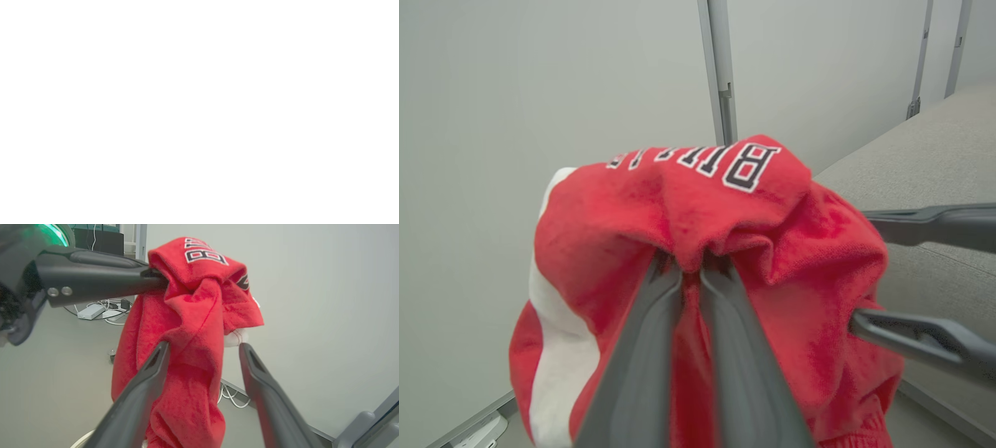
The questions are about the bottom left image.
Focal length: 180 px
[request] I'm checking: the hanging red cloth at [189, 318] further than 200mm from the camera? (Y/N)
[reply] N
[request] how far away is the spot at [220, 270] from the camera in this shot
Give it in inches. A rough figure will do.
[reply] 4in
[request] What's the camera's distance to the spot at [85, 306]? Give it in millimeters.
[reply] 1245mm
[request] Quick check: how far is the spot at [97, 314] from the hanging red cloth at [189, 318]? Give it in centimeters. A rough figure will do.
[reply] 130cm
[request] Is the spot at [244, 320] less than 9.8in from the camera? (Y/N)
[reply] Y
